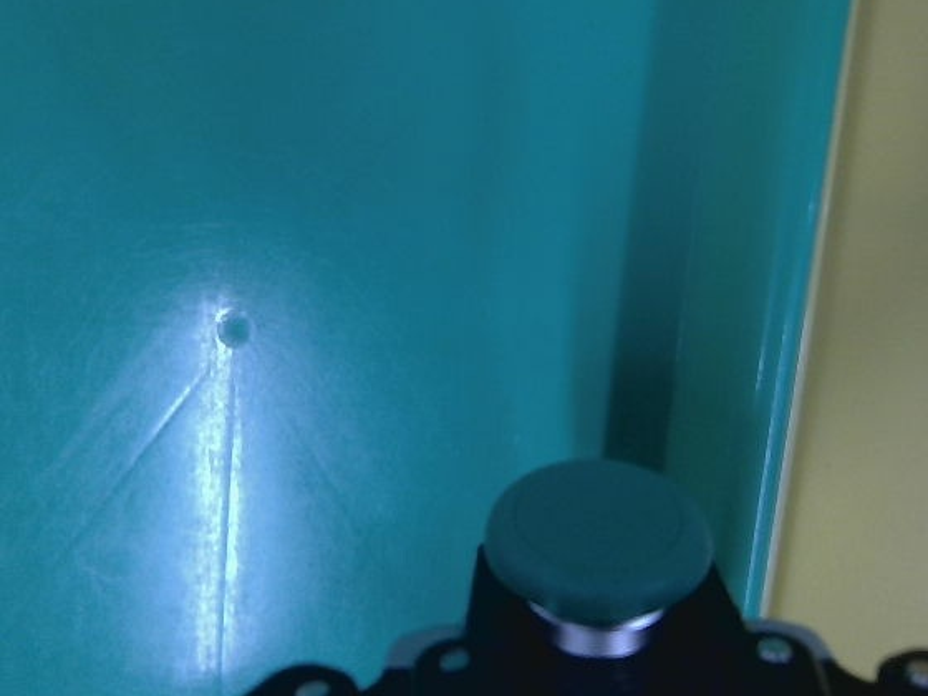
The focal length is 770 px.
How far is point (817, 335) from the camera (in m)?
0.192
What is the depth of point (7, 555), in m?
0.194
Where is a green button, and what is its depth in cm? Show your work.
Position in the image: (599, 542)
Endpoints: (484, 543), (710, 543)
Apparent span = 710 - 484 = 226 px
Real span ~ 3.9 cm
Depth = focal length * real span / apparent span = 770 * 3.9 / 226 = 13.3 cm
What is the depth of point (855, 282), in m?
0.190
